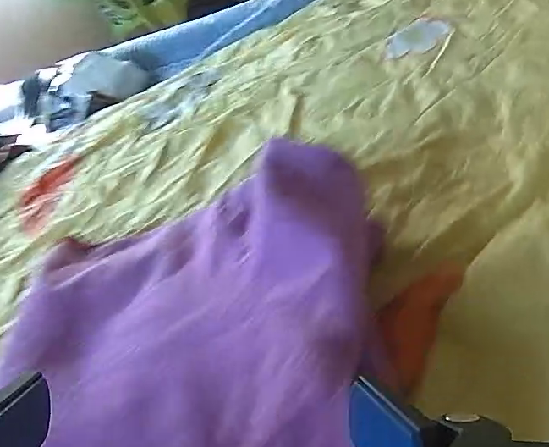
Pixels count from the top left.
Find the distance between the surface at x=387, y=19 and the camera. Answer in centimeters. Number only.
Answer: 54.5
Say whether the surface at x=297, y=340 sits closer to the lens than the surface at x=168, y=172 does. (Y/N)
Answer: Y
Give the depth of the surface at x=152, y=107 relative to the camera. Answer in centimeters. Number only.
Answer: 69.4
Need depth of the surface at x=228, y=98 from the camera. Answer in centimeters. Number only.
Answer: 60.7
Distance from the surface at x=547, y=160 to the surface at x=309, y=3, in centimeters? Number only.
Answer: 44.2
